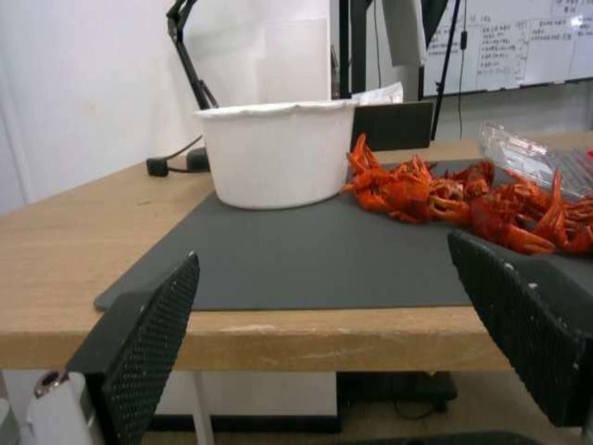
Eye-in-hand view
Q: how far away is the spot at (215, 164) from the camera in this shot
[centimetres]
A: 37.0 cm
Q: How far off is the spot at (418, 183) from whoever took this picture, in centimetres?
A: 29.2 cm
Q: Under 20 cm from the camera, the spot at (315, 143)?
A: no
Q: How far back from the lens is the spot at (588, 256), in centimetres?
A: 21.5 cm
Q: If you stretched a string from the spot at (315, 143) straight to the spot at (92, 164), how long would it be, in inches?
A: 31.1 in
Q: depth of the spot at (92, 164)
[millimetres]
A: 846 mm
